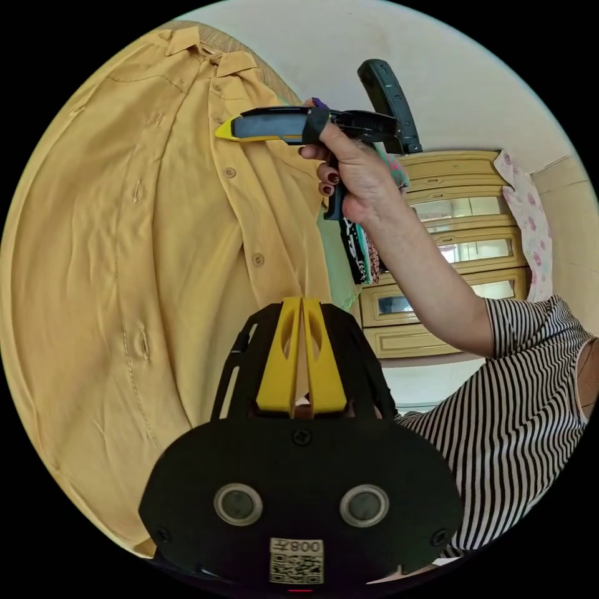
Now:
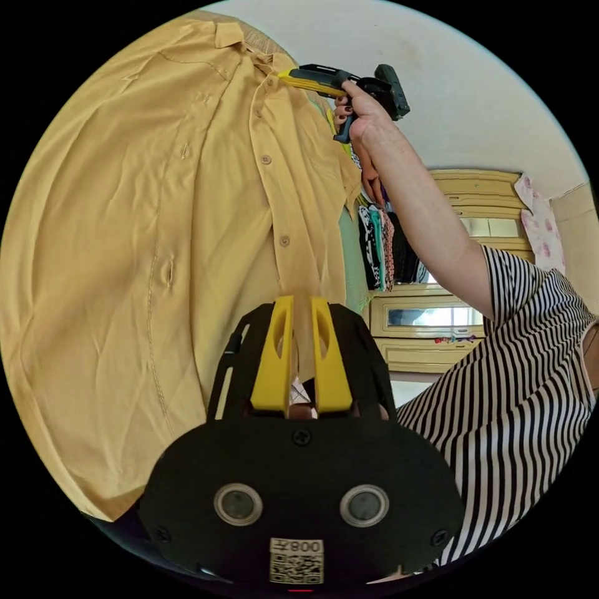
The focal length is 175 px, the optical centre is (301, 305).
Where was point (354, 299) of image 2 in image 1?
[340, 299]
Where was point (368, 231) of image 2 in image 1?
[349, 225]
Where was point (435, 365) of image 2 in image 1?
[429, 348]
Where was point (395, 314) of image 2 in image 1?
[385, 302]
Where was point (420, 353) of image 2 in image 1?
[413, 337]
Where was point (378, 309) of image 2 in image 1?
[368, 299]
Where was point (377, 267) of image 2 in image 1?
[362, 260]
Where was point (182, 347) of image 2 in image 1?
[176, 411]
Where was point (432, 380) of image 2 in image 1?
[429, 361]
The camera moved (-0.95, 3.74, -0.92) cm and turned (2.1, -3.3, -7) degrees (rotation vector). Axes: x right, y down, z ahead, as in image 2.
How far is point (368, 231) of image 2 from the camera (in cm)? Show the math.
Match in image 1: (349, 225)
Lens distortion: too large to triangulate
Estimated depth: about 63.5 cm
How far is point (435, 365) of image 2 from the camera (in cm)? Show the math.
Match in image 1: (429, 348)
Lens distortion: too large to triangulate
Estimated depth: about 136.5 cm
